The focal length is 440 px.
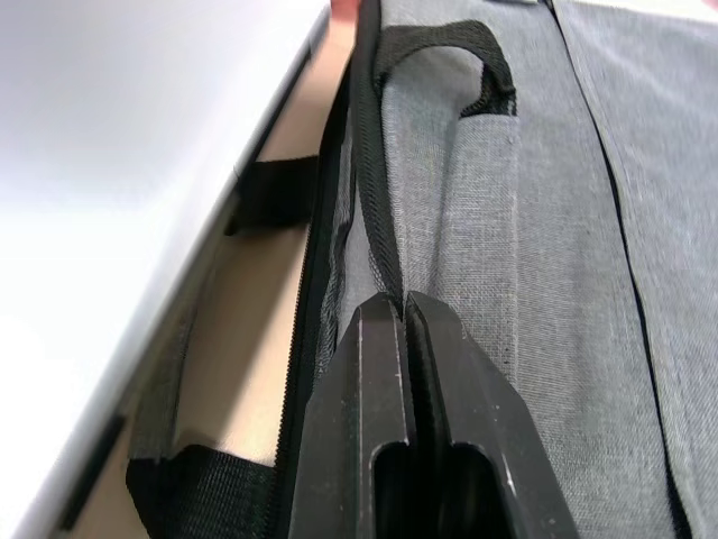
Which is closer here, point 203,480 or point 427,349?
point 427,349

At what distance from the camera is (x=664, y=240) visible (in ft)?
0.43

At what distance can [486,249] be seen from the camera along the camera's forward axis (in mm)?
104

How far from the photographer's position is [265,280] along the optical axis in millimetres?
179

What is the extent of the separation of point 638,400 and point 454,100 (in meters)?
0.09

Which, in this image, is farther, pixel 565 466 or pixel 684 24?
pixel 684 24

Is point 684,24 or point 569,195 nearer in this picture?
point 569,195

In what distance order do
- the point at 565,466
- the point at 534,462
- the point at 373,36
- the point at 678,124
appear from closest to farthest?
the point at 534,462, the point at 565,466, the point at 373,36, the point at 678,124

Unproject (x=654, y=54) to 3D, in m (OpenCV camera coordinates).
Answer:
(0.124, -0.089, 0.183)

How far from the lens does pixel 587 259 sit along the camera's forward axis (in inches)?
4.65

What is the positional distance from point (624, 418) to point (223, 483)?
96 mm

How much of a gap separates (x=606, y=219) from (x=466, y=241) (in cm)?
5.4

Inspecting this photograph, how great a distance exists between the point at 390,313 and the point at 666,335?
0.08 meters

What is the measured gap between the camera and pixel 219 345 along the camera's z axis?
0.16 meters

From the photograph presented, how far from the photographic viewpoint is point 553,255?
0.11 m

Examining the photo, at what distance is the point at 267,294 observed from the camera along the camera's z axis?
0.18 metres

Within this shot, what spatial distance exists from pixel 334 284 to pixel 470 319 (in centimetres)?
3.2

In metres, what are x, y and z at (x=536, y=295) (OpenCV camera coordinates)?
(0.043, 0.007, 0.106)

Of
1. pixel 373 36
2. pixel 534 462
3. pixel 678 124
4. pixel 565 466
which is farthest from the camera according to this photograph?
pixel 678 124

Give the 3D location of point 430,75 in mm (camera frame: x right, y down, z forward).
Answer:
(20, -54, 125)

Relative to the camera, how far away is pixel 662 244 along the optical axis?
130 millimetres

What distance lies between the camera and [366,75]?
116mm
